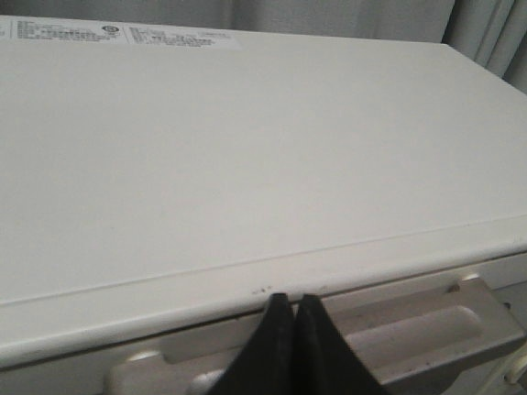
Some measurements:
What's the distance to the pale recessed door handle located at x=403, y=334 from the camera position? Measure in inches. A rough figure will do. 5 inches
Q: Based on the wrist camera image, which vertical direction must the end effector shift to point directly at the pale recessed door handle located at x=403, y=334? down
Compared with the jaws, is the pale recessed door handle located at x=403, y=334 on the left or the right? right
